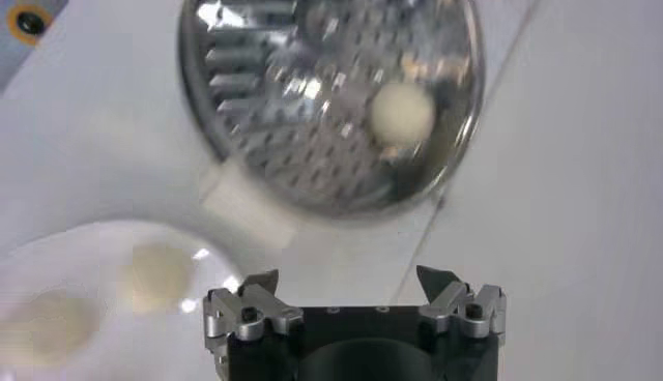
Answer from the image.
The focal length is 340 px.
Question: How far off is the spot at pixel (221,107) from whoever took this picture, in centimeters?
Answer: 30.9cm, roughly.

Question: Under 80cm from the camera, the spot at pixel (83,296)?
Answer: Yes

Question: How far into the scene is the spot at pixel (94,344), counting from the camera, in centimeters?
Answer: Its depth is about 40.5cm.

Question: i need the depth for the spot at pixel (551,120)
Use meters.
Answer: 0.552m, roughly.

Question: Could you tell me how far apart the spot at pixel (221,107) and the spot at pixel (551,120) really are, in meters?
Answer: Looks like 0.520m.

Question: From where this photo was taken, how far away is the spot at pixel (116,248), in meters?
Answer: The camera is 0.403m from the spot at pixel (116,248).

